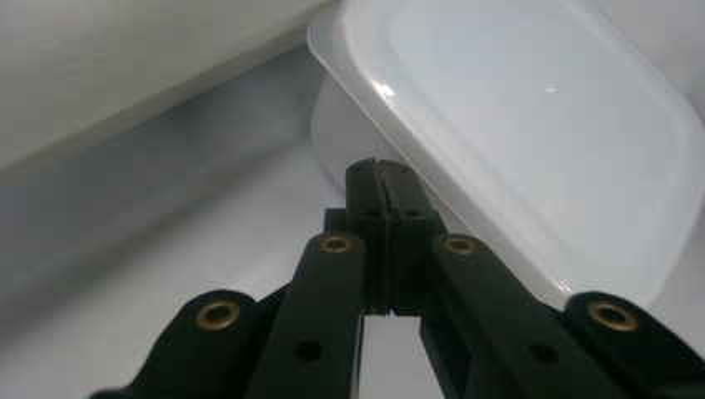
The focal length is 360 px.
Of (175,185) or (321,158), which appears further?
(321,158)

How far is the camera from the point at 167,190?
129mm

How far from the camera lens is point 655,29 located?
0.297 metres

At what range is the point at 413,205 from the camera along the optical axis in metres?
0.090

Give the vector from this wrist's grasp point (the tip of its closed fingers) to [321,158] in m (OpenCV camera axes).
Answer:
(-0.018, -0.013, 0.046)

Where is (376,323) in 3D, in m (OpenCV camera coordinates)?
(0.009, 0.047, 0.138)

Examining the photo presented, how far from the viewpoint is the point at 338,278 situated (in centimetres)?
6.8

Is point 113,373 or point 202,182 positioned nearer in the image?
point 113,373

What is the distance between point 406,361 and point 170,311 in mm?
86

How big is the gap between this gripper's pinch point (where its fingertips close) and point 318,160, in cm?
5.2

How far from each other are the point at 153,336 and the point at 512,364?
10.8 centimetres

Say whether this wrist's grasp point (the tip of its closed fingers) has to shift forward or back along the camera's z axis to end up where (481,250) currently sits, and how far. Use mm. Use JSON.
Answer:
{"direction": "back", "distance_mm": 33}

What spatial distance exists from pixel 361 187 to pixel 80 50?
0.108 meters

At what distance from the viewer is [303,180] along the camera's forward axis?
0.149 meters

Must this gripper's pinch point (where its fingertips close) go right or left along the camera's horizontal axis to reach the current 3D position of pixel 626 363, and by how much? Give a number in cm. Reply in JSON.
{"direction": "right", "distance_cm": 3.4}

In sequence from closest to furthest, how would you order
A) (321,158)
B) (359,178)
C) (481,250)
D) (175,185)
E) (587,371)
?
(587,371), (481,250), (359,178), (175,185), (321,158)

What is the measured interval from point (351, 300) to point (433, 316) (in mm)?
27

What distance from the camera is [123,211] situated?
122mm

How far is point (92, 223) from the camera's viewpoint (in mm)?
118

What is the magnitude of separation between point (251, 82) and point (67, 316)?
0.107 m

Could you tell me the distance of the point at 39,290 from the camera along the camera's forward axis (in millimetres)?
108

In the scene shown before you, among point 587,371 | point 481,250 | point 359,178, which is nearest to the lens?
point 587,371

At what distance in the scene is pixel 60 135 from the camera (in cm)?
11.2

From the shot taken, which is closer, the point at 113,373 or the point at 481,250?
the point at 481,250

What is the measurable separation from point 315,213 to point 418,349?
67 millimetres

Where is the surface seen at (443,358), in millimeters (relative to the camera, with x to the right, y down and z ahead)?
(19, 33, 75)

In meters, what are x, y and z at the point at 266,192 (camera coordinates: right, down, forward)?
(-0.034, -0.003, 0.142)
